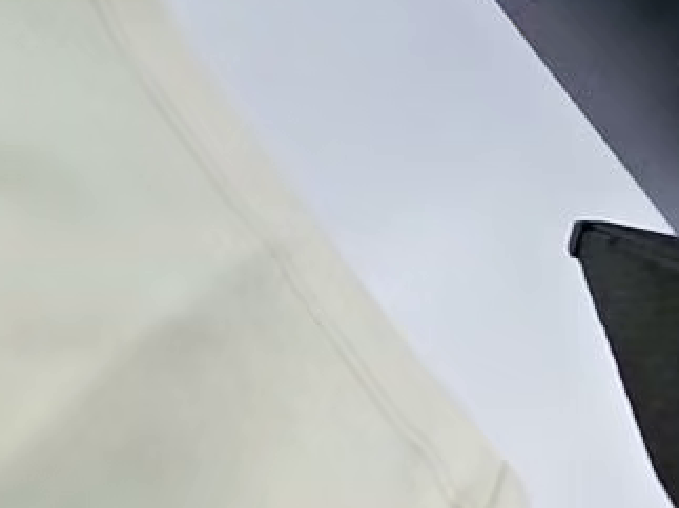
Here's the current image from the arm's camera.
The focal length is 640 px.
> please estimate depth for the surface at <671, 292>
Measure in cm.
~8.1 cm
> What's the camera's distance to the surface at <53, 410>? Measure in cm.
~8.7 cm
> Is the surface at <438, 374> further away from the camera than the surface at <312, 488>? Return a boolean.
True
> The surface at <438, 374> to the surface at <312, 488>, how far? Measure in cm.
~5.0 cm
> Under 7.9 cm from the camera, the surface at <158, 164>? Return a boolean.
False
